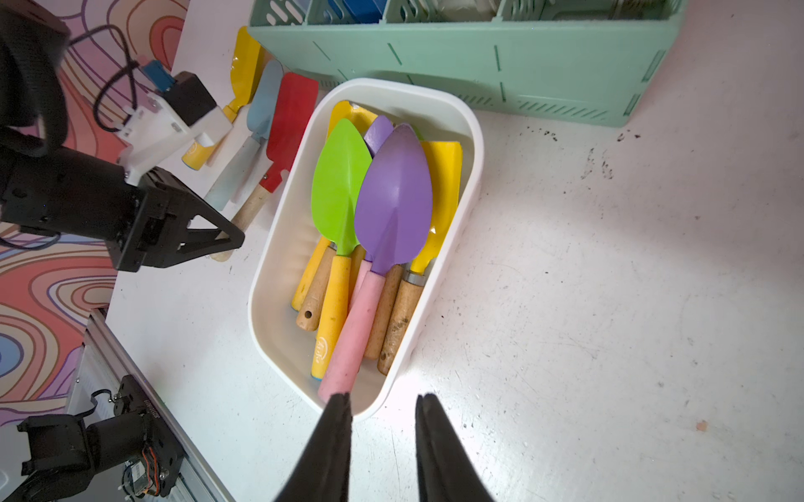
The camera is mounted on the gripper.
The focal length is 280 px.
**Question:** Is the green shovel seen at (341, 182) within 400 millimetres of the gripper's fingertips, taking the shortest straight path?
**Answer:** yes

**Question:** Along the horizontal axis, is the end effector left of the mint-green file holder seen at (478, 57)?
**Answer:** yes

**Question:** If the pale blue shovel seen at (261, 113) stays put, does the purple shovel seen at (394, 195) need a nudge closer to the camera or farther from the camera to meet it?
**Answer:** farther

**Question:** For the pale blue shovel seen at (261, 113) to end up at the purple shovel seen at (394, 195), does it shift right or left?
**Answer:** right

**Question:** In the image, to move the pale blue shovel seen at (261, 113) to the purple shovel seen at (394, 195), is the direction down or up?
**Answer:** down

